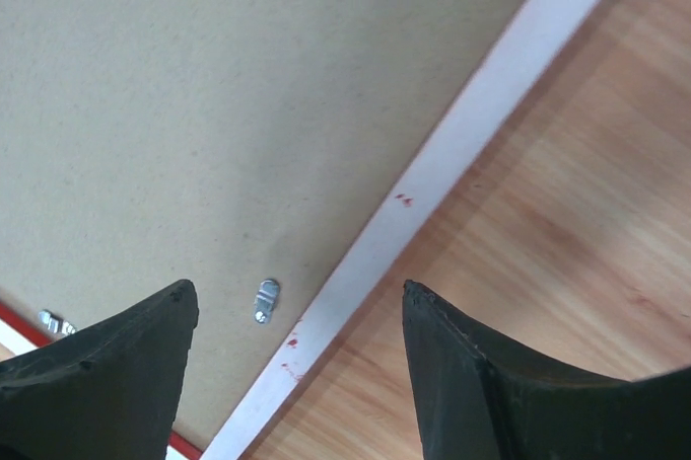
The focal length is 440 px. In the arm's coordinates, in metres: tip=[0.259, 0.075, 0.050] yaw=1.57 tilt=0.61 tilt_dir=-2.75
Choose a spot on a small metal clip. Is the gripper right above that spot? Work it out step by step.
Small metal clip: at (269, 289)
Where the gripper would land: (316, 261)
Error right in the picture ~ -0.021 m
Error up in the picture ~ -0.014 m
Picture right, in the arm's axes = (cos(yaw), sin(yaw)) = (cos(1.57), sin(1.57)) = (0.001, 1.000)
Picture up, in the arm's axes = (-sin(yaw), cos(yaw)) = (-1.000, 0.001)
Move = error right * picture right + error up * picture up = -0.021 * (0.001, 1.000) + (-0.014) * (-1.000, 0.001) = (0.014, -0.021) m
New position = tip + move = (0.259, 0.075) + (0.014, -0.021) = (0.273, 0.054) m
Distance to move = sqrt(0.014**2 + (-0.021)**2) = 0.025 m
Lined up (within 0.02 m)? 0.025 >= 0.02, so no
